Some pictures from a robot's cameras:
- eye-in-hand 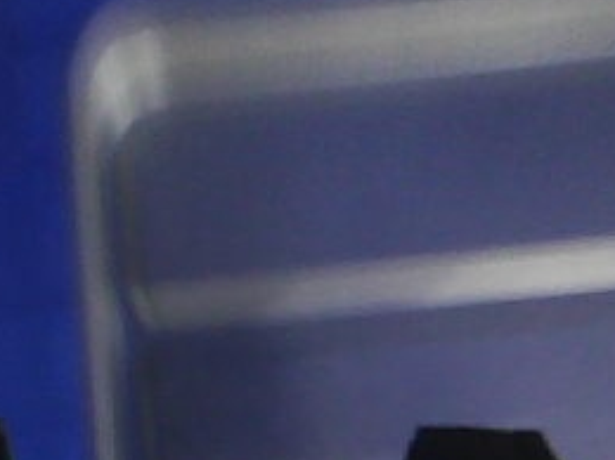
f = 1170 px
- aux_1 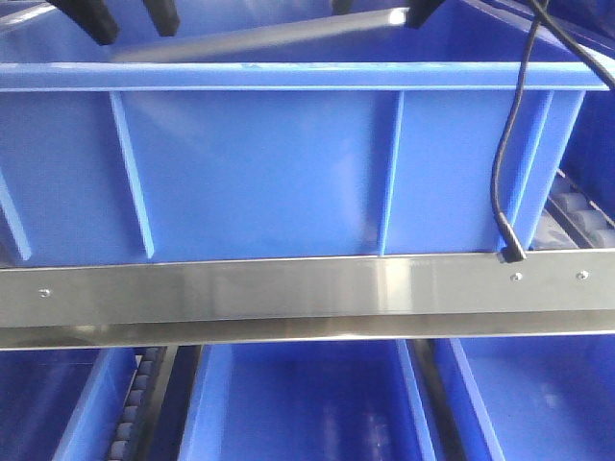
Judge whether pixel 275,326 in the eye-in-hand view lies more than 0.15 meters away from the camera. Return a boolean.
True
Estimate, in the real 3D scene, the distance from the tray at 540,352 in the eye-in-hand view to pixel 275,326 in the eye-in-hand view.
0.049 meters
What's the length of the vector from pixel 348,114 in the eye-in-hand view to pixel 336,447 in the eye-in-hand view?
0.067 meters
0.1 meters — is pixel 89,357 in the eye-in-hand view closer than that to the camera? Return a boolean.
False
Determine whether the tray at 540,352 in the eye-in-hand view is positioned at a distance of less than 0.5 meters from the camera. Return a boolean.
True
